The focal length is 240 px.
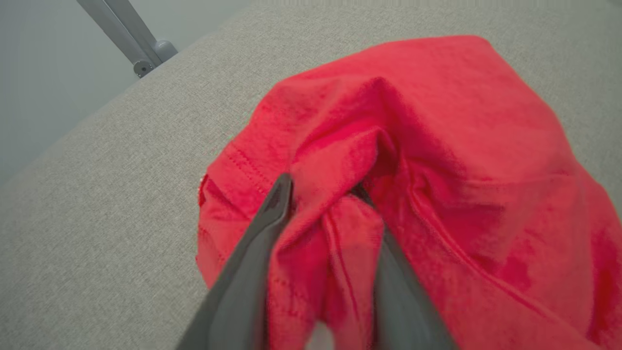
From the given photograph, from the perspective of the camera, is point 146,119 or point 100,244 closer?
point 100,244

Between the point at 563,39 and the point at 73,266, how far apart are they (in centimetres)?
45.9

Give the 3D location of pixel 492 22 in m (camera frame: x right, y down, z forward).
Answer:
(0.188, -0.150, 0.235)

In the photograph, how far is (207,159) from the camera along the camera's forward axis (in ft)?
0.57

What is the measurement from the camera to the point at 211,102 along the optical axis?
0.637 feet

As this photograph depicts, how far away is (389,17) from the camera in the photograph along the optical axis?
243 mm

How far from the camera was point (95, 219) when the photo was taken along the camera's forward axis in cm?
16.1

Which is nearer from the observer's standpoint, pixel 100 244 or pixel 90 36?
pixel 100 244

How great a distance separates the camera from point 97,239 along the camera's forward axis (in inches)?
6.09

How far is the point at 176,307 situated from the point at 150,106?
160 mm

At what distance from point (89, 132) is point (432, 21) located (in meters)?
0.34

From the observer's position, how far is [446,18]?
0.24 meters

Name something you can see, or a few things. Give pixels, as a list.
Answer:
- garment [437,122]

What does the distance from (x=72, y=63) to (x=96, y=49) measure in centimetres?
5.0

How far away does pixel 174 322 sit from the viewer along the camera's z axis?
0.437 ft

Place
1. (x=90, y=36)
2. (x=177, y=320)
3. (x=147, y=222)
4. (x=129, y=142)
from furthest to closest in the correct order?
(x=90, y=36)
(x=129, y=142)
(x=147, y=222)
(x=177, y=320)

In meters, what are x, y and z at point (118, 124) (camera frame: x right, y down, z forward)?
(-0.160, -0.036, 0.195)

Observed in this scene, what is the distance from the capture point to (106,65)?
450 millimetres
